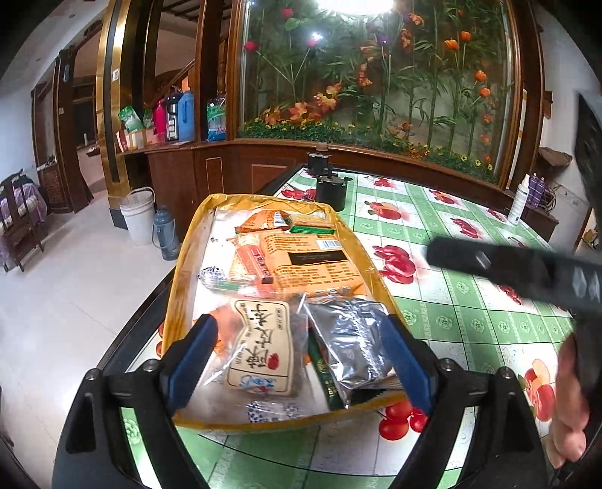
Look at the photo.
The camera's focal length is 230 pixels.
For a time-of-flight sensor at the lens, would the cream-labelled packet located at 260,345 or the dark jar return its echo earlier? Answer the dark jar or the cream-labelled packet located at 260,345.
the cream-labelled packet
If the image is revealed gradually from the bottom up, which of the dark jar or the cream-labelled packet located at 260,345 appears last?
the dark jar
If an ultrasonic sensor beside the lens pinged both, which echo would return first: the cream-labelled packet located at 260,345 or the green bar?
the cream-labelled packet
